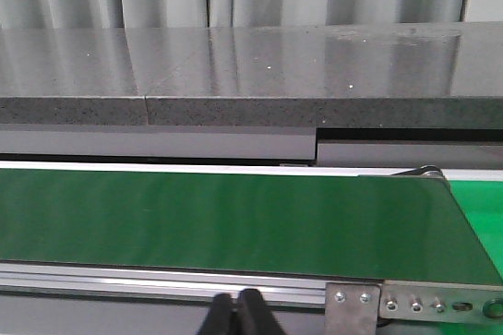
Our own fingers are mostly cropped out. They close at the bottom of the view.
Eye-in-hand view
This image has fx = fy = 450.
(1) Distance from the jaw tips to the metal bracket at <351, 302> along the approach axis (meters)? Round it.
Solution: 0.15 meters.
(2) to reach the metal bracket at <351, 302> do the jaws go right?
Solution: Yes.
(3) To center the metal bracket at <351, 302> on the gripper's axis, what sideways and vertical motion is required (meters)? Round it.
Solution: Right 0.07 meters, down 0.09 meters.
